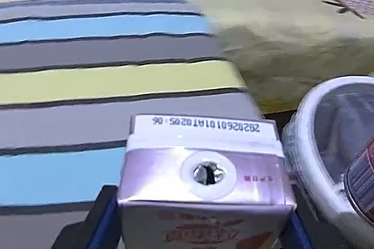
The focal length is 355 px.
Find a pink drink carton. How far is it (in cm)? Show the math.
Position in the image: (203, 212)
Edge pixels: (117, 199), (294, 202)
Size in pixels = √((294 - 117)² + (202 - 199)²) = 177 px
Actual size ≈ 5.1 cm
Distance from the camera = focal length × actual size / size in pixels = 355 × 5.1 / 177 = 10.2 cm
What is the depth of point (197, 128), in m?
0.113
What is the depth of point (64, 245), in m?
0.082
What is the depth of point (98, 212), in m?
0.095
